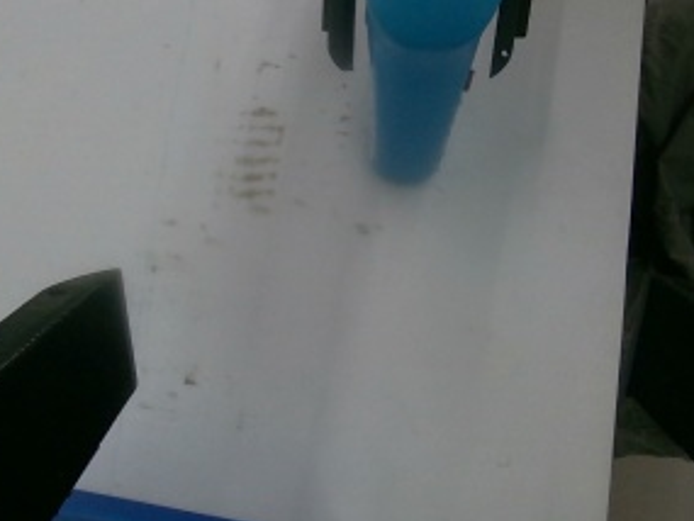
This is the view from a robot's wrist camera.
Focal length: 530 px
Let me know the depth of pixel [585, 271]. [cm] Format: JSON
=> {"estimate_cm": 33.0}
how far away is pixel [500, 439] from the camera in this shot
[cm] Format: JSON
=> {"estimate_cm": 31.6}
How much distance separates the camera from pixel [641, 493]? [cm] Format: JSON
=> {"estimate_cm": 94.0}
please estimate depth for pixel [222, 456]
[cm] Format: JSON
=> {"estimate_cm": 31.9}
